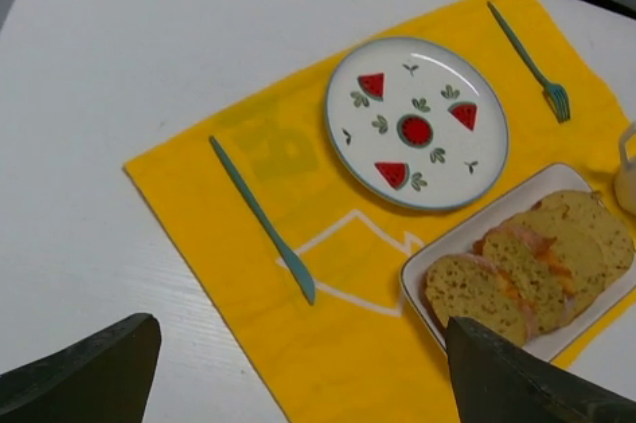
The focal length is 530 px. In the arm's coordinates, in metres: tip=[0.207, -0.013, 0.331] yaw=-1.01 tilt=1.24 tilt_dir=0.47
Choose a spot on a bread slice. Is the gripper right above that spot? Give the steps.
Bread slice: at (461, 284)
Spot straight below the gripper: (216, 411)
Error right in the image ≈ 0.205 m
Error up in the image ≈ 0.112 m
Image right, in the arm's axes = (cos(yaw), sin(yaw)) = (cos(-1.01), sin(-1.01)) = (0.532, -0.847)
Image up, in the arm's axes = (-sin(yaw), cos(yaw)) = (0.847, 0.532)
Move = error right * image right + error up * image up = 0.205 * (0.532, -0.847) + 0.112 * (0.847, 0.532) = (0.204, -0.114) m
Target = tip + move = (0.207, -0.013) + (0.204, -0.114) = (0.411, -0.127) m
Length of the move = sqrt(0.204^2 + (-0.114)^2) = 0.234 m
Lined up (within 0.02 m)? 0.234 >= 0.02, so no
